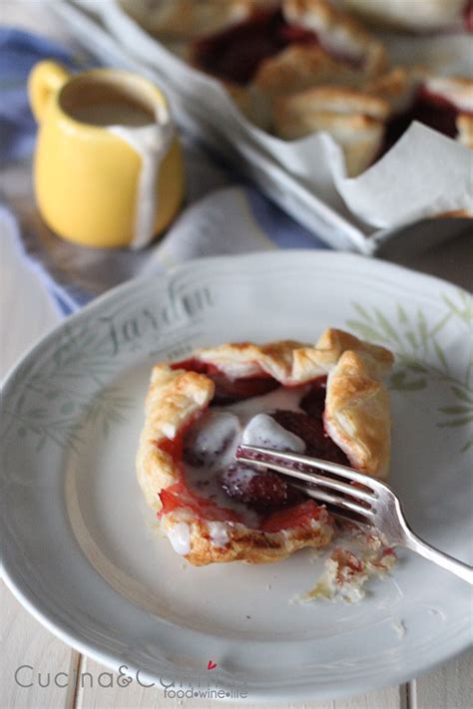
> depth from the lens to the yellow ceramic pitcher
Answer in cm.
I'd say 61.8 centimeters.
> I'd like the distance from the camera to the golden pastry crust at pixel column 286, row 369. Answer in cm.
About 51.5 centimeters from the camera.
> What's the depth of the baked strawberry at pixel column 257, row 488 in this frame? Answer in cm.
Approximately 47.7 centimeters.
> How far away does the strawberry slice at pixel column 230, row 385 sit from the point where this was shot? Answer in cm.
The camera is 51.8 centimeters from the strawberry slice at pixel column 230, row 385.
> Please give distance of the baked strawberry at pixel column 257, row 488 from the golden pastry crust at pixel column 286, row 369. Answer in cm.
Roughly 5.7 centimeters.
